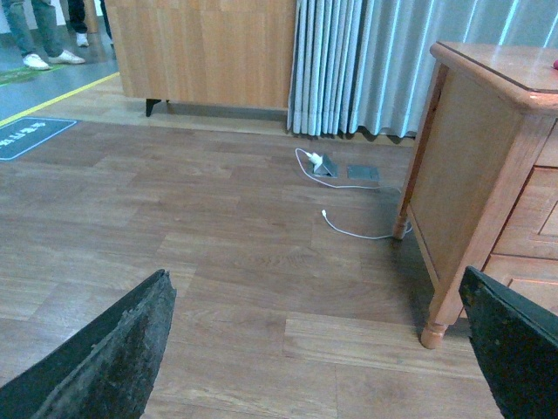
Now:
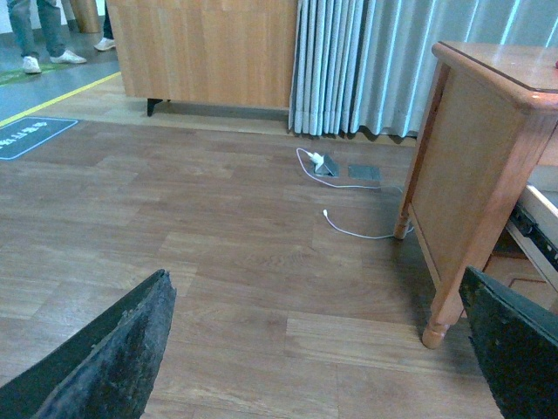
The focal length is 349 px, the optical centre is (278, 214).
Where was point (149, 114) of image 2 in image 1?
[148, 115]
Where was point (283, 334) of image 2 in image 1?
[282, 335]
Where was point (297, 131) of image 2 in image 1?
[296, 131]
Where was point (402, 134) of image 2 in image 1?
[400, 135]
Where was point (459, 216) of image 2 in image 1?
[458, 216]
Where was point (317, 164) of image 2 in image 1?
[316, 164]
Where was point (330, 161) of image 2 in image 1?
[328, 162]
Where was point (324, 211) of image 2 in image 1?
[323, 212]
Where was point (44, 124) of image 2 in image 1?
[43, 124]
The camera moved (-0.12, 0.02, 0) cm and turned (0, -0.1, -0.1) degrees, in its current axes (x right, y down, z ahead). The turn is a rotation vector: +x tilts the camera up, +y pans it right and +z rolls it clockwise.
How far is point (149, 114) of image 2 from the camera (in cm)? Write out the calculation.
Same point in image 1: (148, 115)
Lens distortion: small
Corrected for the turn = (148, 115) rotated by (0, 0.1, 0.1) degrees = (149, 115)
Parallax in y = 115 - 114 = 1 px, too small to triangulate
Depth by eye ≈ 185.7 cm
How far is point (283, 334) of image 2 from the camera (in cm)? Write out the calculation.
Same point in image 1: (282, 335)
Lens distortion: small
Corrected for the turn = (282, 335) rotated by (0, 0.1, 0.1) degrees = (282, 335)
Parallax in x = 282 - 283 = -1 px, too small to triangulate
Depth by eye ≈ 74.4 cm
